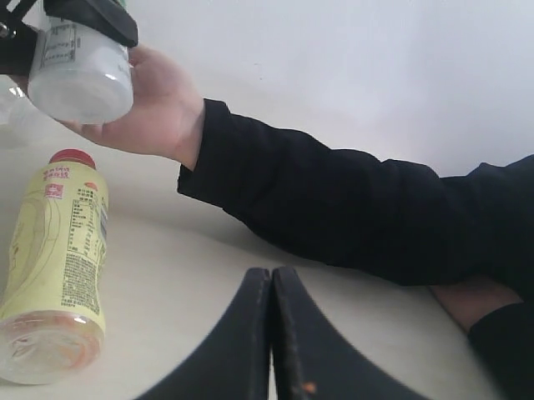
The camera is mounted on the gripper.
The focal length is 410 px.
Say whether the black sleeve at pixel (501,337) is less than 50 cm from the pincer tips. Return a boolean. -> True
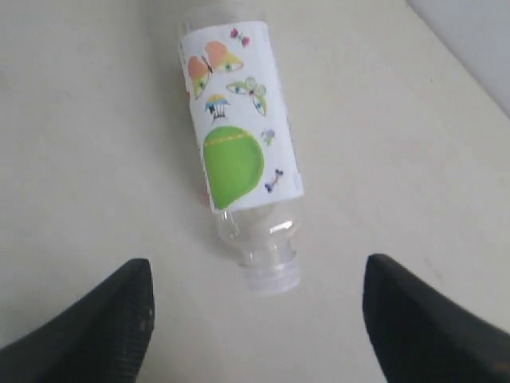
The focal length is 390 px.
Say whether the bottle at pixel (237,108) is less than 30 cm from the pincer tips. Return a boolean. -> True
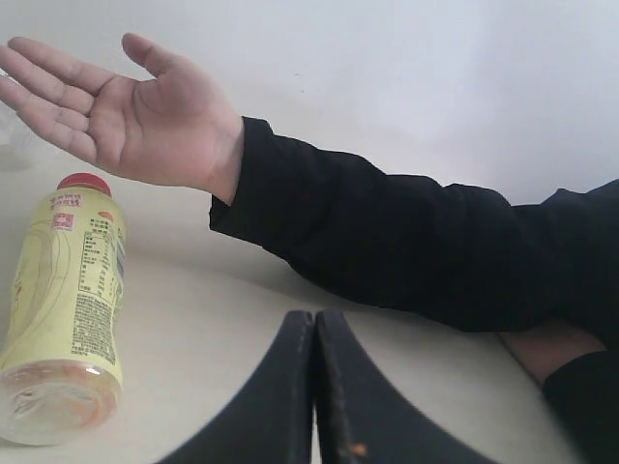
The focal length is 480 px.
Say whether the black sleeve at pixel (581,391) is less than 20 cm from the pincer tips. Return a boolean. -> False
